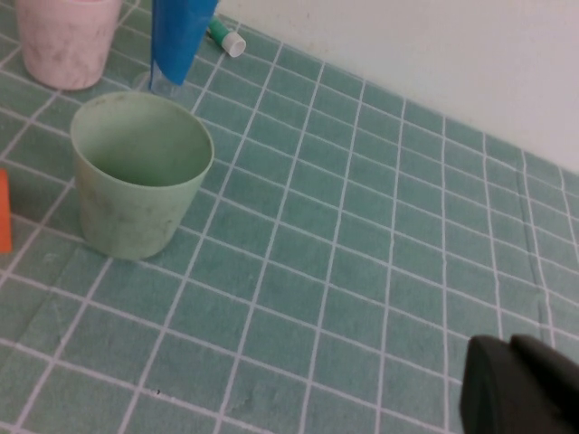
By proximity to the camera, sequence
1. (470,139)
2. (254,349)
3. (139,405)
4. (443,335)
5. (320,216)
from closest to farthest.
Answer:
(139,405)
(254,349)
(443,335)
(320,216)
(470,139)

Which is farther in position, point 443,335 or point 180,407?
point 443,335

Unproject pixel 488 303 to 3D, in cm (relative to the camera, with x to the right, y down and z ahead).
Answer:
(17.1, 6.7, 45.8)

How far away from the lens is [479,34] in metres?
0.560

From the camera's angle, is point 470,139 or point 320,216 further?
point 470,139

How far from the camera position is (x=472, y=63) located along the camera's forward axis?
58.3cm

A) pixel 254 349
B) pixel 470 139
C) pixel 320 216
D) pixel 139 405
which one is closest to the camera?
pixel 139 405

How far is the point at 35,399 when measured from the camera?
28.9 centimetres

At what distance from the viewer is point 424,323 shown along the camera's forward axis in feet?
1.373

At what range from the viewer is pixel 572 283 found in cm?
51.5

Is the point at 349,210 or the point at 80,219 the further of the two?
the point at 349,210

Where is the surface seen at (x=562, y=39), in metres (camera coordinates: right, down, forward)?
(0.277, -0.183, 0.547)

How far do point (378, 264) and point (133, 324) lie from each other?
200 mm

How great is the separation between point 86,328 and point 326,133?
29.6 centimetres

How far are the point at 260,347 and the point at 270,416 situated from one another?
4.4 cm

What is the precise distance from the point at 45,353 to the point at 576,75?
0.557 m

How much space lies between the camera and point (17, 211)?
0.353 metres

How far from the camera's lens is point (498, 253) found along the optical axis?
502mm

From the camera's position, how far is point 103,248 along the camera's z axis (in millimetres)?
347

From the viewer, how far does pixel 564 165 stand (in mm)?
648

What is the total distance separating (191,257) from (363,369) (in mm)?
140

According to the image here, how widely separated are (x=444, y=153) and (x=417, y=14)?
0.143 m

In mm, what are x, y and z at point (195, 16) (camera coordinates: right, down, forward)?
(-64, -153, 405)
